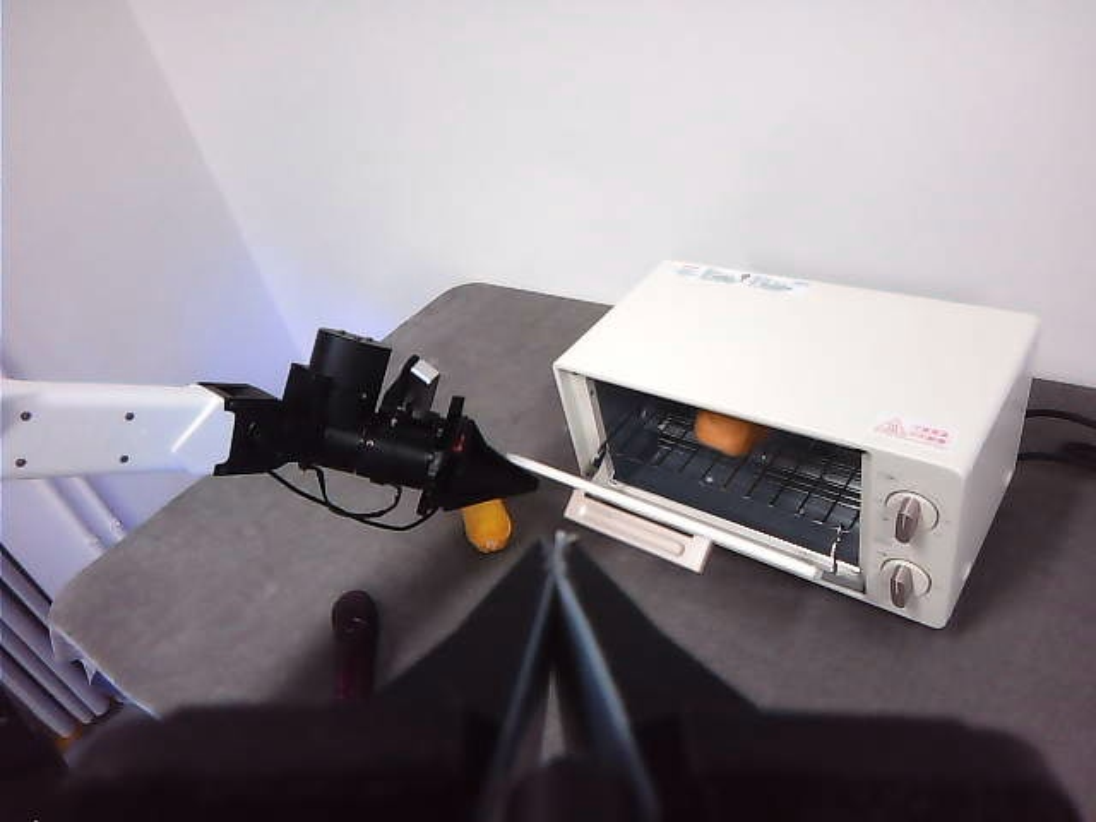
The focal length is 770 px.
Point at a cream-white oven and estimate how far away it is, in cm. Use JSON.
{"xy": [807, 336], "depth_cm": 67.7}
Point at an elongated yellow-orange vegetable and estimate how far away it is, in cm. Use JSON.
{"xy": [487, 526], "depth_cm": 81.0}
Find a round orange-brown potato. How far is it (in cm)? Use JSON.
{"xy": [733, 430], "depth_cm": 67.3}
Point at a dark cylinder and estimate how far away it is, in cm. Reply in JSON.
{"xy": [355, 625], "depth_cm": 73.4}
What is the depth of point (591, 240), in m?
1.13
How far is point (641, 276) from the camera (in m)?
1.12
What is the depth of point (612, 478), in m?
0.80
